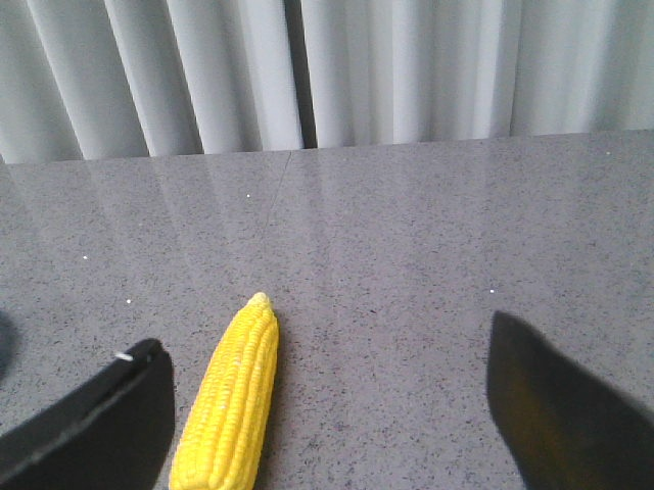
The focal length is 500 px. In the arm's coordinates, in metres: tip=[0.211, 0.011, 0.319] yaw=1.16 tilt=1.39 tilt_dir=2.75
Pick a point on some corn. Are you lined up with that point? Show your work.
Corn: at (219, 449)
Going straight down, the gripper lands: below the picture
Gap right in the picture ≈ -0.084 m
Gap up in the picture ≈ 0.097 m
Picture right, in the arm's axes = (cos(yaw), sin(yaw)) = (cos(1.16), sin(1.16)) = (0.399, 0.917)
Picture up, in the arm's axes = (-sin(yaw), cos(yaw)) = (-0.917, 0.399)
Move = gap right × picture right + gap up × picture up = -0.084 × (0.399, 0.917) + 0.097 × (-0.917, 0.399) = (-0.122, -0.038) m
New position = tip + move = (0.211, 0.011) + (-0.122, -0.038) = (0.089, -0.027) m
Length of the move = √((-0.122)² + (-0.038)²) = 0.128 m
Lined up (within 0.02 m)? 0.128 ≥ 0.02, so no
